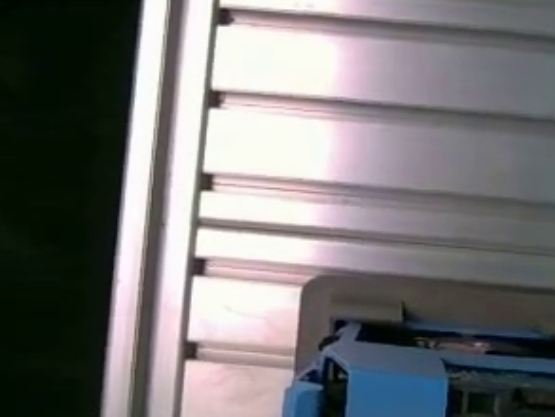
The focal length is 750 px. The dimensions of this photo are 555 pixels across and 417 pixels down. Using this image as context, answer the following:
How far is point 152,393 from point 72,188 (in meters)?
0.854

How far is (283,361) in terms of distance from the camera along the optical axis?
355 millimetres

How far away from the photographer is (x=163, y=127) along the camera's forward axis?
1.214 feet

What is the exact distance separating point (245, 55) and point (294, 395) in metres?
0.210

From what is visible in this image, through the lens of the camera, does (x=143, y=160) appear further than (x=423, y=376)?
Yes

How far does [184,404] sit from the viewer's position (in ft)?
1.187

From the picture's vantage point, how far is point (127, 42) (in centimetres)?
116.5

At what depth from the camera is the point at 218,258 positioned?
0.363 metres

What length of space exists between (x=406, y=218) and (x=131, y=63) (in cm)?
88.8

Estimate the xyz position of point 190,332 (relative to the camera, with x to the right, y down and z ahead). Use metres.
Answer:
(-0.040, 0.058, 0.362)

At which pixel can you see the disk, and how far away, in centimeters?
[548,408], 19.0 centimeters

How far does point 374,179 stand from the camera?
0.350 m

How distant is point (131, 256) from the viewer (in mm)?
367

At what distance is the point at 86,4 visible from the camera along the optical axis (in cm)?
118.2

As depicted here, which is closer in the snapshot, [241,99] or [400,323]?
[400,323]

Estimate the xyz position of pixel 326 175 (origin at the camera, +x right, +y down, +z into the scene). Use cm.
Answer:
(2.4, -1.6, 35.5)

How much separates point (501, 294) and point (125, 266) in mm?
175

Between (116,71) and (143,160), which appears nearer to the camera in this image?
(143,160)
